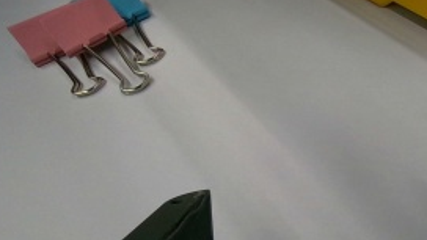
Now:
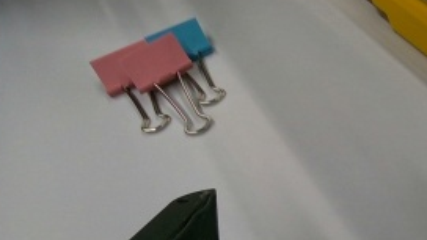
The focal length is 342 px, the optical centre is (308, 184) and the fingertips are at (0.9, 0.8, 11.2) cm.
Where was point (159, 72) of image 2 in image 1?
[88, 33]
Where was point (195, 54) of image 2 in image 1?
[129, 17]
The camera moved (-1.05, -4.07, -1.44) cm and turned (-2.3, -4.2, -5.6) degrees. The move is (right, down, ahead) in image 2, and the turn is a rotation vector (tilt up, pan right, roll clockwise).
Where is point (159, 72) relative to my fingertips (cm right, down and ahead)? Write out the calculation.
Same point in image 1: (88, 33)
Lens distortion: small
Without the rotation = (88, 33) rotated by (2.3, 4.2, 5.6) degrees = (134, 4)
Disparity in y = 4 − 72 = -68 px
Pixels from centre = 4 − 184 = -180 px
Depth = (focal length × move down − pixels from centre × move ahead) / disparity = (342 × (-4.07) − (-180) × (-1.44)) / (-68) = (-1391.94 − 259.2) / (-68) = -1651.14 / (-68) = 24.3 cm
Right of the camera = (x − centre x) × depth / focal length = (159 − 308) × 24.3 / 342 = -10.6 cm
Down from the camera = (y − centre y) × depth / focal length = (72 − 184) × 24.3 / 342 = -8.0 cm
Offset = (right, down, depth) − fingertips = (-10.6, -8.0, 24.3) − (0.9, 0.8, 11.2) = (-11.5, -8.8, 13.1) cm
Would closing now pinch that exact spot? no
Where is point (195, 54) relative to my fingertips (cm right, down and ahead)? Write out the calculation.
Same point in image 1: (129, 17)
Lens distortion: small
Without the rotation = (129, 17) rotated by (2.3, 4.2, 5.6) degrees = (174, -10)
Disparity in y = -10 − 54 = -64 px
Pixels from centre = -10 − 184 = -194 px
Depth = (focal length × move down − pixels from centre × move ahead) / disparity = (342 × (-4.07) − (-194) × (-1.44)) / (-64) = (-1391.94 − 279.36) / (-64) = -1671.3 / (-64) = 26.1 cm
Right of the camera ≈ -8.7 cm
Down from the camera ≈ -10.1 cm
Offset = (right, down, depth) − fingertips = (-8.7, -10.1, 26.1) − (0.9, 0.8, 11.2) = (-9.6, -10.9, 14.9) cm
Would closing now pinch that exact spot? no
